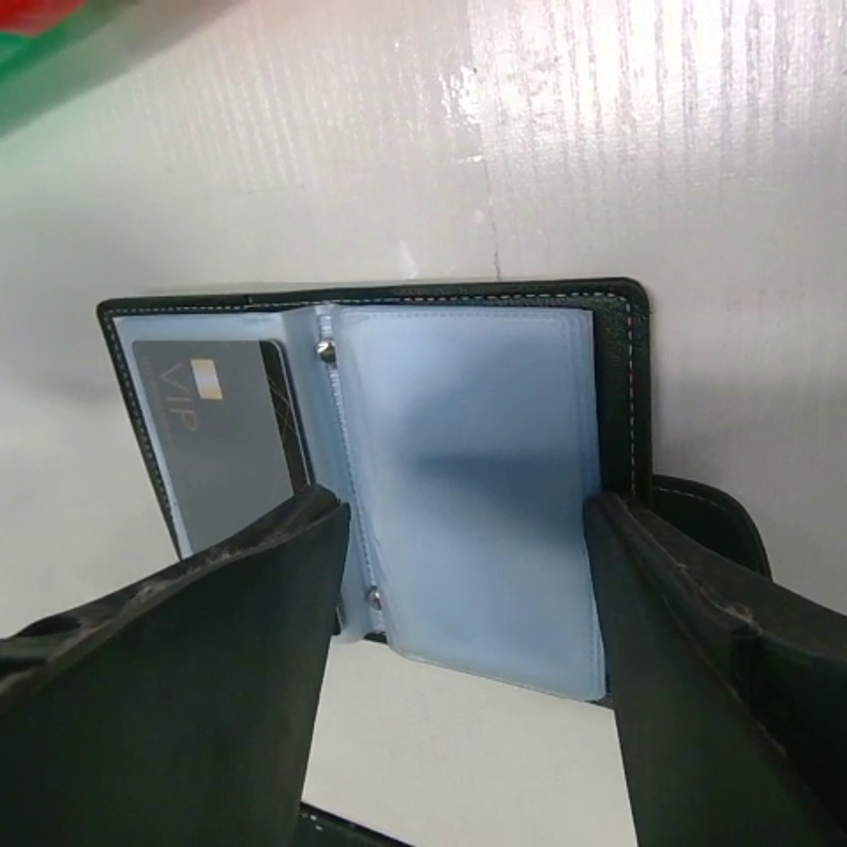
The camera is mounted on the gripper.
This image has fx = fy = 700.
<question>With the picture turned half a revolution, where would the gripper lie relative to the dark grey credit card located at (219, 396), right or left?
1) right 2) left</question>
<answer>2</answer>
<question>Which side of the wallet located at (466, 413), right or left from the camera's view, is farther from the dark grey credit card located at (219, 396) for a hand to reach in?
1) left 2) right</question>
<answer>2</answer>
